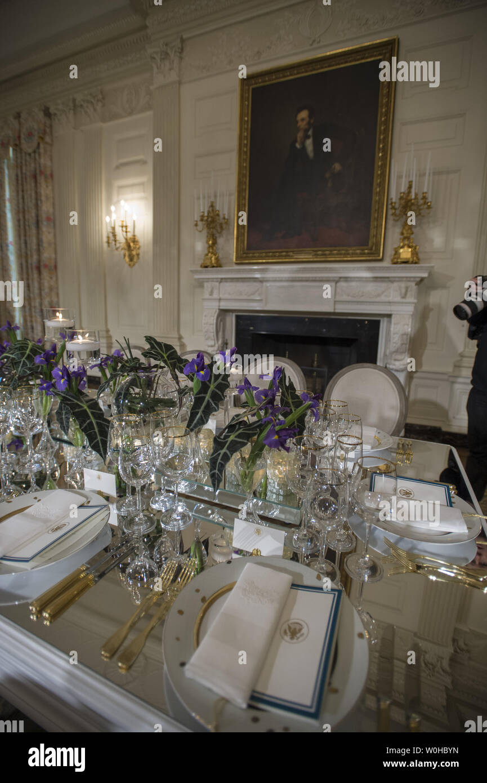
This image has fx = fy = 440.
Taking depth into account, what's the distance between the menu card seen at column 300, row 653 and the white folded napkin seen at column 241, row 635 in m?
0.08

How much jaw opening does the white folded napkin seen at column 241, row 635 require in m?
0.08

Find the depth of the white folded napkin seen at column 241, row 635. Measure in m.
0.60

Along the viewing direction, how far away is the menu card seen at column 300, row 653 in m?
0.60

